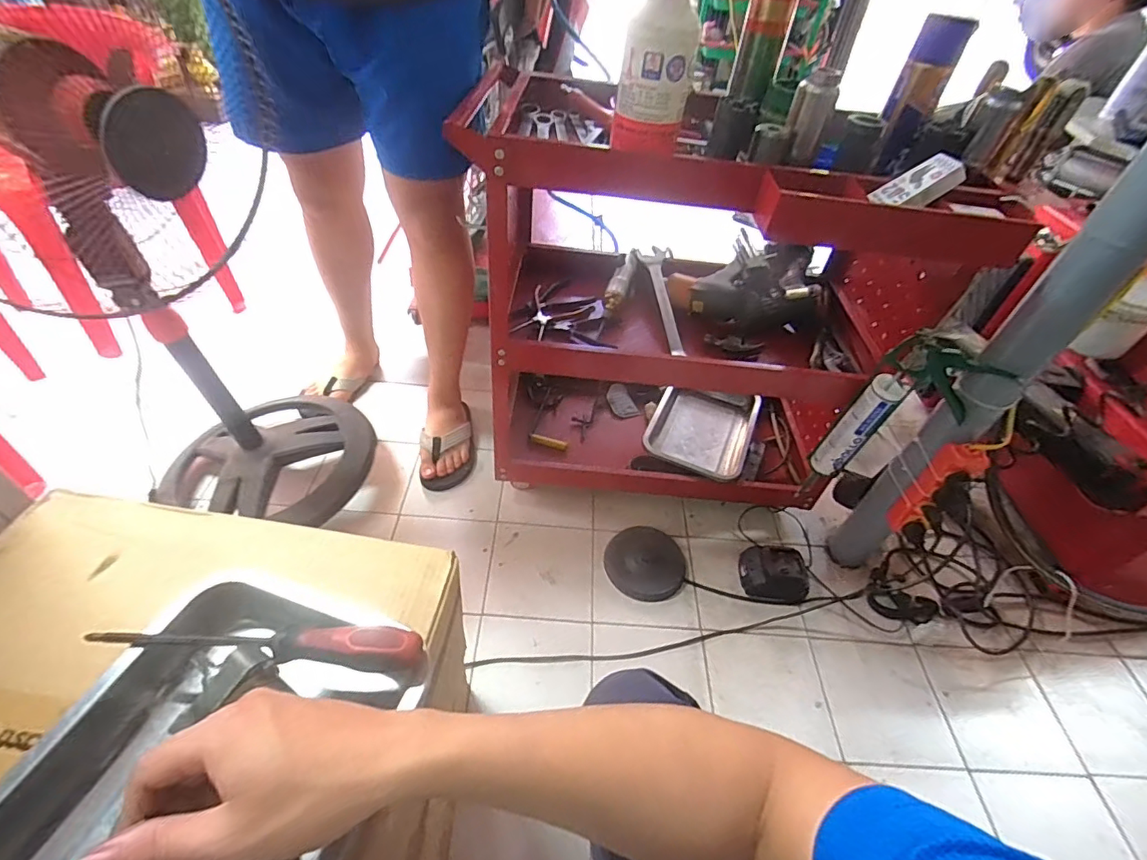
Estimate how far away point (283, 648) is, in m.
0.36
